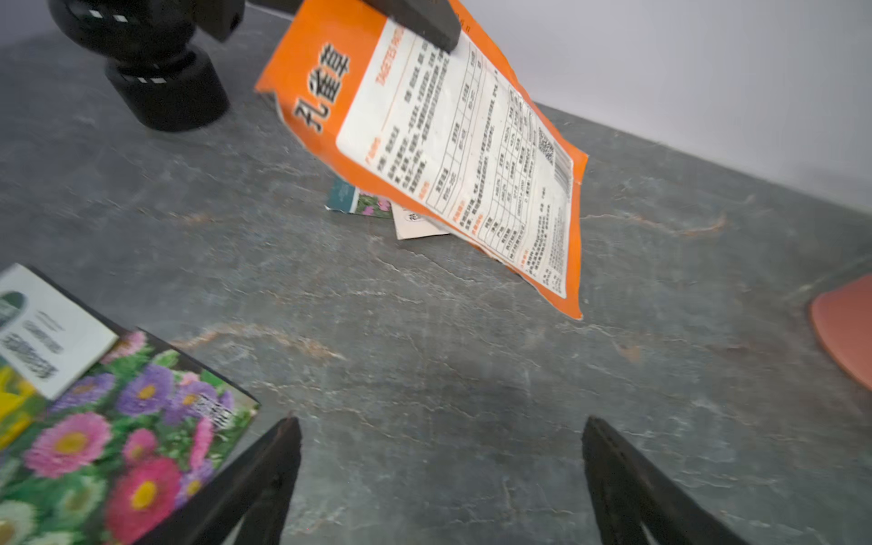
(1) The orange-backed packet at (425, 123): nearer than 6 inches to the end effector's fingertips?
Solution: Yes.
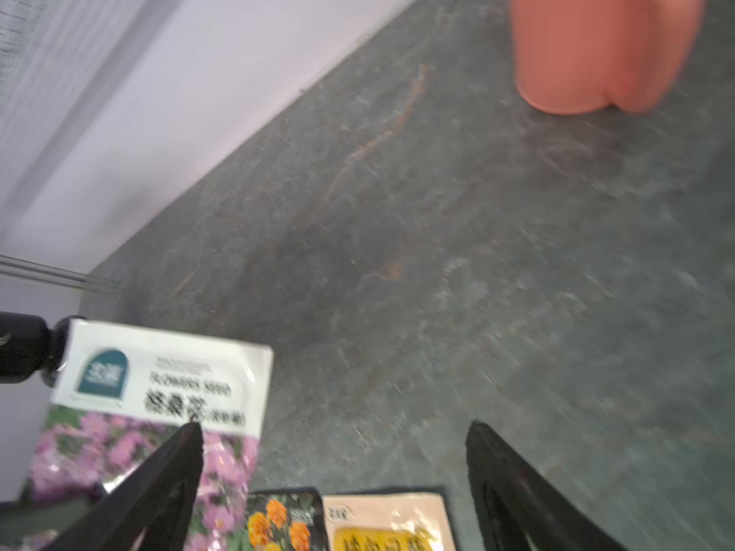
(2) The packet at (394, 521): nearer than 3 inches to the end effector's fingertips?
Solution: No.
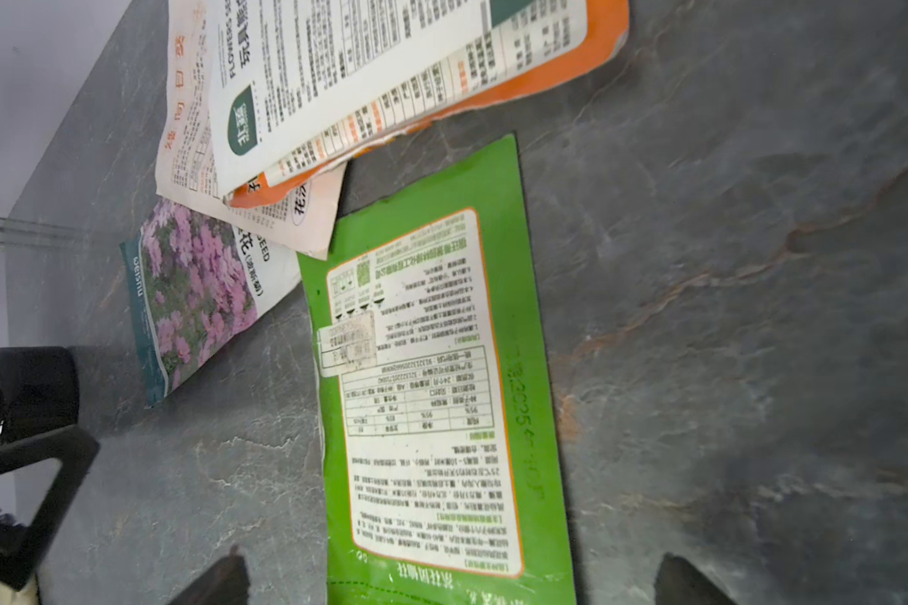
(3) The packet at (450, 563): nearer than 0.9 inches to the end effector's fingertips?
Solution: No.
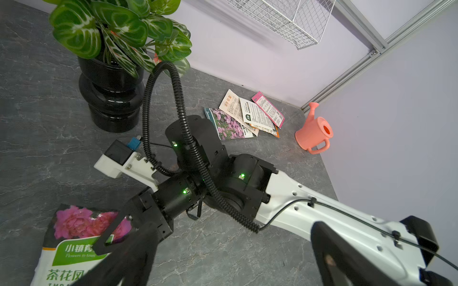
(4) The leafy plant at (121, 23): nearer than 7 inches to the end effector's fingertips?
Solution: No.
